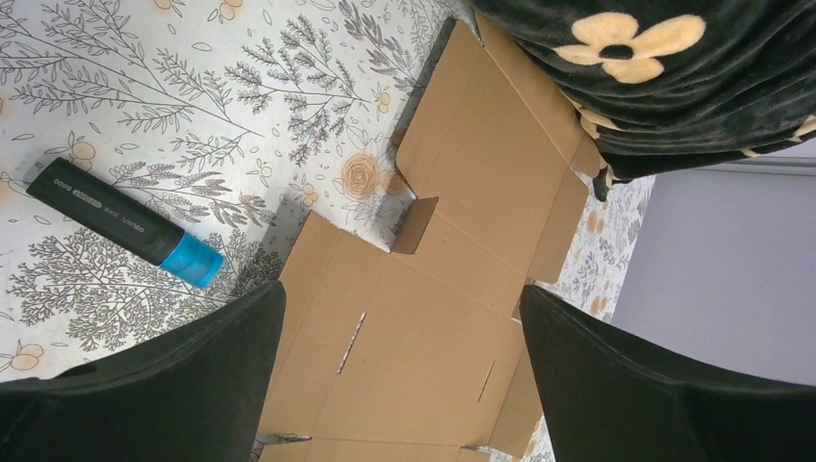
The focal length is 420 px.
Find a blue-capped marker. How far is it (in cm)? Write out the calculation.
Location: (77, 194)
Opposite edges: (115, 242), (138, 202)
Span in pixels = √((138 − 115)² + (242 − 202)²) = 46 px
Actual span ≈ 2.6 cm
Distance from the camera = focal length × actual span / span in pixels = 420 × 2.6 / 46 = 23.7 cm
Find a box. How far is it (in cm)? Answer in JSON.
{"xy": [403, 384], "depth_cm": 44.6}
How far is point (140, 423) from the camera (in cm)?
6.8
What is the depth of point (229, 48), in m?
0.268
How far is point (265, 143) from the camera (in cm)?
29.6
